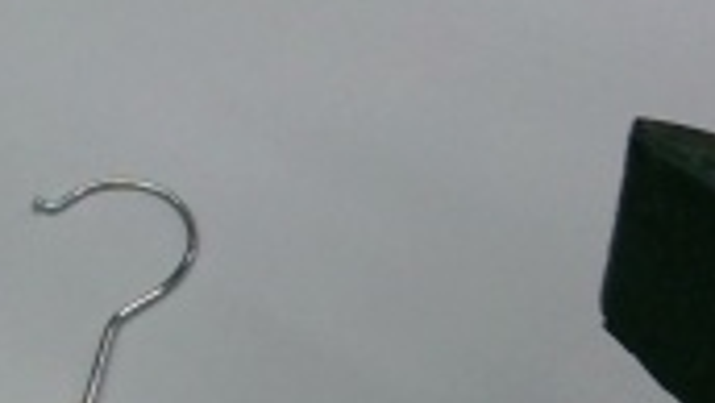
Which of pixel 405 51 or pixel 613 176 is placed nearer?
pixel 613 176

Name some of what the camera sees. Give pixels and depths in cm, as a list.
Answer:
- hook [193, 247]: 25.7 cm

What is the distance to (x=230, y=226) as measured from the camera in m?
0.26

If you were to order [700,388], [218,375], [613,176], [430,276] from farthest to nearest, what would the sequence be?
[613,176] → [430,276] → [218,375] → [700,388]

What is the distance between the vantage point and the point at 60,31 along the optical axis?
31.6cm

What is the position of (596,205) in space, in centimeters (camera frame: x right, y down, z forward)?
(6.6, 0.0, 27.6)

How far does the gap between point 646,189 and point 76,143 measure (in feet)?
0.71

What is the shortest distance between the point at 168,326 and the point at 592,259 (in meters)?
0.12

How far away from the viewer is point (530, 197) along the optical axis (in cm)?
27.7

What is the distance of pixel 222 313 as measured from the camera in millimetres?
245

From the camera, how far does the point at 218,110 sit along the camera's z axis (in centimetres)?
29.4

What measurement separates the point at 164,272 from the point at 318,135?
0.226ft

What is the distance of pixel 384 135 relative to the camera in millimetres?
291

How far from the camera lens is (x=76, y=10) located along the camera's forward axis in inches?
12.73

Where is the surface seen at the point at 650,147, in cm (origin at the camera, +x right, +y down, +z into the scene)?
(2.9, -0.6, 9.8)

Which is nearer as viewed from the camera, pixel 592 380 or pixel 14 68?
pixel 592 380

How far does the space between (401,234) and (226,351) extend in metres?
0.06

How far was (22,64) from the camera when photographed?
303 millimetres
